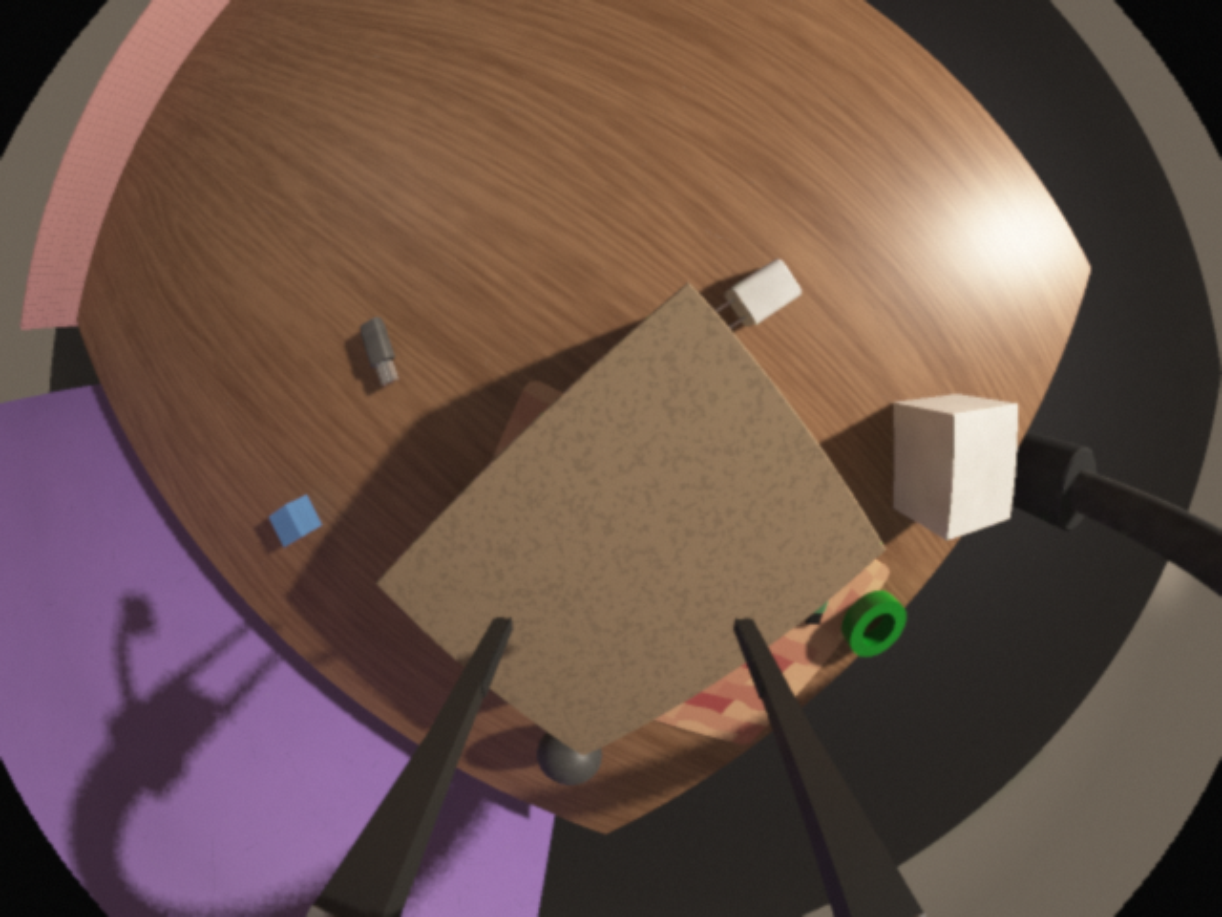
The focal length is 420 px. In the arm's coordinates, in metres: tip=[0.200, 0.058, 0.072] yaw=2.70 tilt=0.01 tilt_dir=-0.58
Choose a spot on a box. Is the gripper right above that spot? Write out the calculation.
Box: pixel (638, 533)
Going straight down, the gripper lands at: (624, 565)
Offset right in the picture ≈ 0.006 m
Offset up in the picture ≈ 0.016 m
Picture right, in the arm's axes = (cos(yaw), sin(yaw)) = (cos(2.70), sin(2.70)) = (-0.904, 0.427)
Picture up, in the arm's axes = (-sin(yaw), cos(yaw)) = (-0.427, -0.904)
Move = offset right × picture right + offset up × picture up = 0.006 × (-0.904, 0.427) + 0.016 × (-0.427, -0.904) = (-0.012, -0.012) m
Goal = tip + move = (0.200, 0.058) + (-0.012, -0.012) = (0.188, 0.046) m
Distance to move = √((-0.012)² + (-0.012)²) = 0.017 m
Lined up (within 0.02 m)? 0.017 < 0.02, so yes
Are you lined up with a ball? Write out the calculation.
Ball: pixel (566, 761)
Going straight down, the gripper lands at: (624, 565)
Offset right in the picture ≈ -0.046 m
Offset up in the picture ≈ -0.204 m
Picture right, in the arm's axes = (cos(yaw), sin(yaw)) = (cos(2.70), sin(2.70)) = (-0.904, 0.427)
Picture up, in the arm's axes = (-sin(yaw), cos(yaw)) = (-0.427, -0.904)
Move = offset right × picture right + offset up × picture up = -0.046 × (-0.904, 0.427) + (-0.204) × (-0.427, -0.904) = (0.129, 0.165) m
Goal = tip + move = (0.200, 0.058) + (0.129, 0.165) = (0.329, 0.223) m
Distance to move = √(0.129² + 0.165²) = 0.209 m
Lined up (within 0.02 m)? 0.209 ≥ 0.02, so no
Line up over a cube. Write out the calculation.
Cube: pixel (294, 520)
Going straight down, the gripper lands at: (624, 565)
Offset right in the picture ≈ -0.260 m
Offset up in the picture ≈ -0.012 m, ignoring height (the point only appears above the landing spot because of the viewpoint)
Picture right, in the arm's axes = (cos(yaw), sin(yaw)) = (cos(2.70), sin(2.70)) = (-0.904, 0.427)
Picture up, in the arm's axes = (-sin(yaw), cos(yaw)) = (-0.427, -0.904)
Move = offset right × picture right + offset up × picture up = -0.260 × (-0.904, 0.427) + (-0.012) × (-0.427, -0.904) = (0.240, -0.100) m
Goal = tip + move = (0.200, 0.058) + (0.240, -0.100) = (0.440, -0.042) m
Distance to move = √(0.240² + (-0.100)²) = 0.260 m
Lined up to begin with (within 0.02 m)? 0.260 ≥ 0.02, so no
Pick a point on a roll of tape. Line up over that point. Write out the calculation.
Roll of tape: pixel (877, 635)
Going straight down, the gripper lands at: (624, 565)
Offset right in the picture ≈ 0.214 m
Offset up in the picture ≈ -0.118 m
Picture right, in the arm's axes = (cos(yaw), sin(yaw)) = (cos(2.70), sin(2.70)) = (-0.904, 0.427)
Picture up, in the arm's axes = (-sin(yaw), cos(yaw)) = (-0.427, -0.904)
Move = offset right × picture right + offset up × picture up = 0.214 × (-0.904, 0.427) + (-0.118) × (-0.427, -0.904) = (-0.143, 0.198) m
Goal = tip + move = (0.200, 0.058) + (-0.143, 0.198) = (0.057, 0.256) m
Distance to move = √((-0.143)² + 0.198²) = 0.244 m
Lined up to begin with (within 0.02 m)? 0.244 ≥ 0.02, so no
